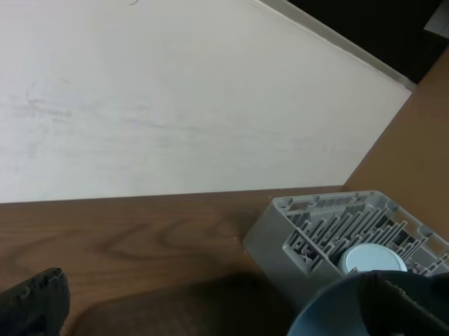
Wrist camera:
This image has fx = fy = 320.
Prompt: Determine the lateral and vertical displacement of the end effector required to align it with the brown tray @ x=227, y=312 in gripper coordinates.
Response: 1.9 centimetres right, 28.7 centimetres down

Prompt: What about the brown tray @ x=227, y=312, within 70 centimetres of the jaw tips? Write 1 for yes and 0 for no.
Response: 1

